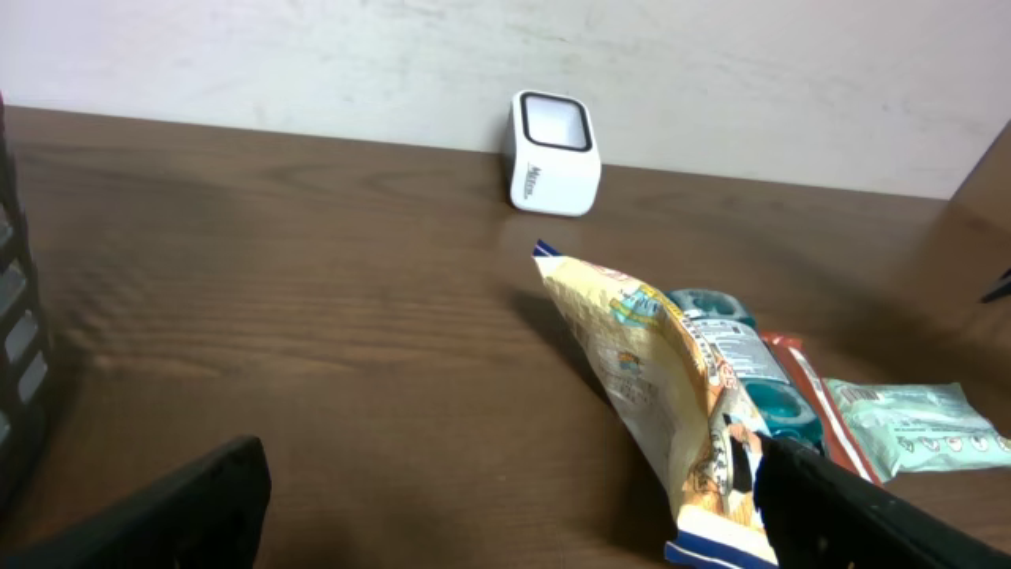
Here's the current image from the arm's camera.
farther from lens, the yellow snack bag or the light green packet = the light green packet
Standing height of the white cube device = 0.084 m
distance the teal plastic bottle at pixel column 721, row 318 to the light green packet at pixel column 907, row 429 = 0.133 m
